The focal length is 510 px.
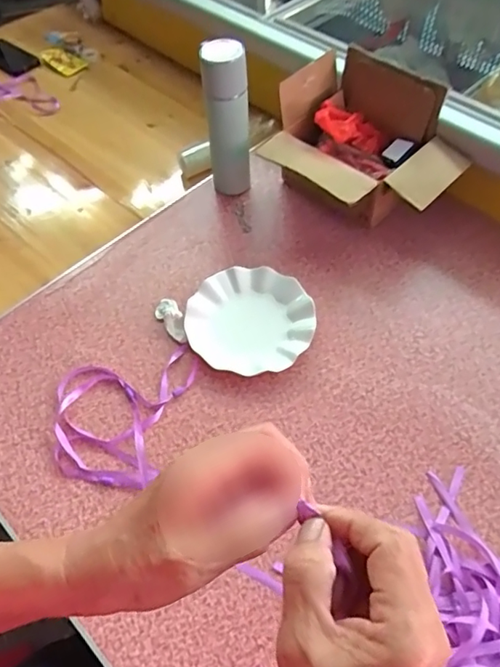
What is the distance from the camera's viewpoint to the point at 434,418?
66.5 cm

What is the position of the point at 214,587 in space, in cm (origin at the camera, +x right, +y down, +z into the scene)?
(-3.9, 28.0, 56.3)

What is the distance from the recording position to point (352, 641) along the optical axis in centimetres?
23.0

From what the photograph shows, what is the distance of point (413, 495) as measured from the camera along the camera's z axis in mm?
619

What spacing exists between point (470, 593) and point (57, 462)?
1.638 feet

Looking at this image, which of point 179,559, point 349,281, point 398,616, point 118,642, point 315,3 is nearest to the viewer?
point 398,616

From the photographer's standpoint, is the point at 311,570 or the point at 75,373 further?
the point at 75,373

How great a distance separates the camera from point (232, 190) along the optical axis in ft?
2.950

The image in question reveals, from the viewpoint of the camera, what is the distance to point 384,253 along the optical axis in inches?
32.15

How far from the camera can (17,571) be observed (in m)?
0.270

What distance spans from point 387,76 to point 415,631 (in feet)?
2.562

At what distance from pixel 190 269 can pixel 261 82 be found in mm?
448

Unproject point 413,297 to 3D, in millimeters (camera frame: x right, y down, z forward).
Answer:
(248, -55, 777)

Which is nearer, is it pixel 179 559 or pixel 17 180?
pixel 179 559

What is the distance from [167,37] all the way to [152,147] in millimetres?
356

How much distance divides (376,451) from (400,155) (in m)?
0.483

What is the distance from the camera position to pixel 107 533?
270mm

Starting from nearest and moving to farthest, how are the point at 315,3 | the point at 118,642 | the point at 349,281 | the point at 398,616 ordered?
1. the point at 398,616
2. the point at 118,642
3. the point at 349,281
4. the point at 315,3

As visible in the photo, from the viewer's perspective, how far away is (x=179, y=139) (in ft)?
3.470

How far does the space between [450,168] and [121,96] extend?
717mm

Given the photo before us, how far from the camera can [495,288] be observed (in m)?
0.776

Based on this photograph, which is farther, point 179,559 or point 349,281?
point 349,281

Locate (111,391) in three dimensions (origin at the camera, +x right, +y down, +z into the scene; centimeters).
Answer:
(-19.0, 8.0, 70.2)
